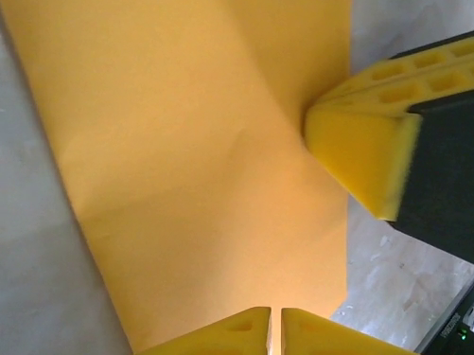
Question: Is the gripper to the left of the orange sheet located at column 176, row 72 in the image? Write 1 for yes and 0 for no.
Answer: 0

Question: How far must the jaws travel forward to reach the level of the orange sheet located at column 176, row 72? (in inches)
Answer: 0.7

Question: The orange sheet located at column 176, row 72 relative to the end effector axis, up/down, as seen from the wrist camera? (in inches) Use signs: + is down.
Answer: -2.3

